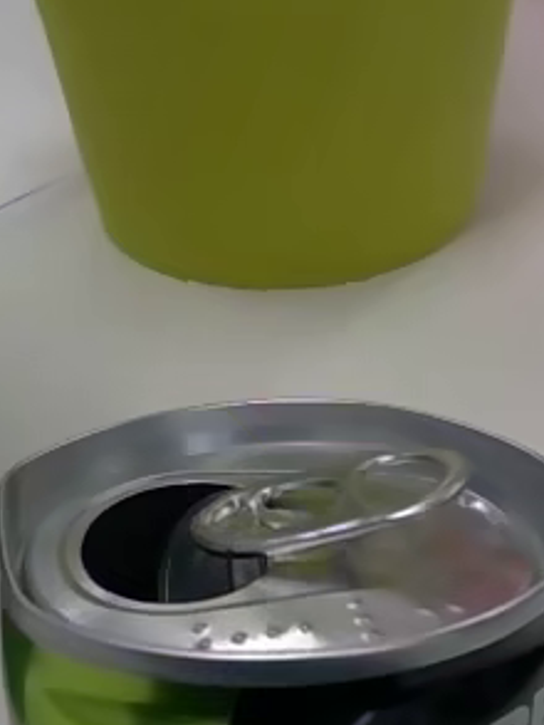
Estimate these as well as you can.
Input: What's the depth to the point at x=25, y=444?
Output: 11.8 inches
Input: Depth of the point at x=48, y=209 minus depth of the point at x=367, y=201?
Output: 3.3 inches
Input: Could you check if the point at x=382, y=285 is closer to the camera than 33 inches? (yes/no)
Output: yes
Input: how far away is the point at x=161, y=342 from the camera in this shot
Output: 13.5 inches
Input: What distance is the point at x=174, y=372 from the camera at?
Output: 12.8 inches
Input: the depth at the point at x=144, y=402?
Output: 12.3 inches
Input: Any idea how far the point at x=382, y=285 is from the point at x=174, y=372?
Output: 3.4 inches
